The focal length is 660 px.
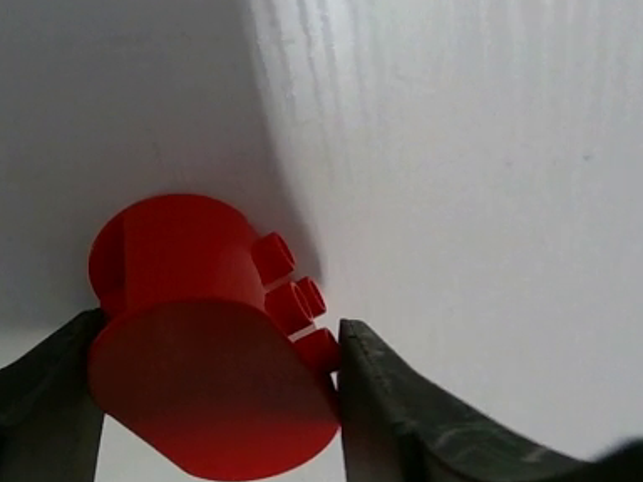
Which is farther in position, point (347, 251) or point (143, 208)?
point (347, 251)

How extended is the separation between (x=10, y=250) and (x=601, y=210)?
143mm

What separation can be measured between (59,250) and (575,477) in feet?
0.381

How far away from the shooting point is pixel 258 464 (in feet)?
0.455

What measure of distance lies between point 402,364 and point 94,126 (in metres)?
0.071

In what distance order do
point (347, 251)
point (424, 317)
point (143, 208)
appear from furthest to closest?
point (424, 317), point (347, 251), point (143, 208)

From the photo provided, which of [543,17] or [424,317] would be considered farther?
[424,317]

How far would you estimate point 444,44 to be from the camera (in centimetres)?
13.2

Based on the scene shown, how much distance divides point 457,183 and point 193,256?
0.068 metres

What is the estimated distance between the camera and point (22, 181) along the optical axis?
122mm

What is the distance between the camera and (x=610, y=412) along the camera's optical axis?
0.244 metres

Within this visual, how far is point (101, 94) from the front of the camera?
0.382ft

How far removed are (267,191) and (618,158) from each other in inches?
3.42

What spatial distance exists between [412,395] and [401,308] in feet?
0.259

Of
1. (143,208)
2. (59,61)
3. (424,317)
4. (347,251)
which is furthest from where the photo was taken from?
(424,317)

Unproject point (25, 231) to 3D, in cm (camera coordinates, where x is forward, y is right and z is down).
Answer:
(12.8, -6.0, -0.2)

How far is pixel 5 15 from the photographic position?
0.103 metres

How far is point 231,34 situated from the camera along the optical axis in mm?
117

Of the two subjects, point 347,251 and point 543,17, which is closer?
point 543,17

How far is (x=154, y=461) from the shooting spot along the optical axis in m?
0.186

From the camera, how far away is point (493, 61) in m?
0.138

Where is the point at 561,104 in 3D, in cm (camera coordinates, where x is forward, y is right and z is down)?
(15.0, 5.2, -3.0)

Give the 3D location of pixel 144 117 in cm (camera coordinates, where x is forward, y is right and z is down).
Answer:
(12.2, -3.3, -2.3)
